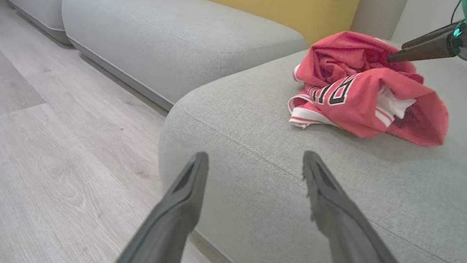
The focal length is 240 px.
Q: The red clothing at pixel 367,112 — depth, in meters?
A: 0.296m
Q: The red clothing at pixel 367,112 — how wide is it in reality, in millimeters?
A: 201mm
